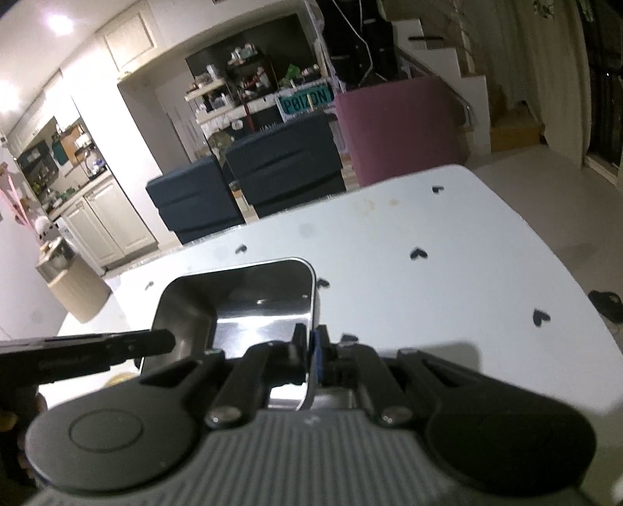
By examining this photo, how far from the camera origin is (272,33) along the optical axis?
1673mm

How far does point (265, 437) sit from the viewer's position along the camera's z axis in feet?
0.158

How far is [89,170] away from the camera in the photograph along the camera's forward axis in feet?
6.498

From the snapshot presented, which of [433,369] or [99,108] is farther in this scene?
[99,108]

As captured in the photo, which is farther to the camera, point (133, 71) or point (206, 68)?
point (206, 68)

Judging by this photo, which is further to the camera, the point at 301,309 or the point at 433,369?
the point at 301,309

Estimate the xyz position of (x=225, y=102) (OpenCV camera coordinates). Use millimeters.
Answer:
(-656, -1180, 1794)

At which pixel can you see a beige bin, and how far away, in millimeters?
[74, 288], 541 millimeters

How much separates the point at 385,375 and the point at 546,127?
3.023 m

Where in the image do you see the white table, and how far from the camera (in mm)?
(448, 280), 363 mm

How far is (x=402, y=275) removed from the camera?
0.396 meters

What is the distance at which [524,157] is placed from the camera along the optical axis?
184.7 cm

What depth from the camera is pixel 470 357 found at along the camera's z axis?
27.7cm

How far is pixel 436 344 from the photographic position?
30.4 cm

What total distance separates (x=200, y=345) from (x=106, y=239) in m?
2.930

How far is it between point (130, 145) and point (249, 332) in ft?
7.567

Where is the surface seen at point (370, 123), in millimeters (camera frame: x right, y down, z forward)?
(337, -870, 1616)

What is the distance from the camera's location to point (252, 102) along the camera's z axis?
1784mm

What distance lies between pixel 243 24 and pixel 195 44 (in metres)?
0.380
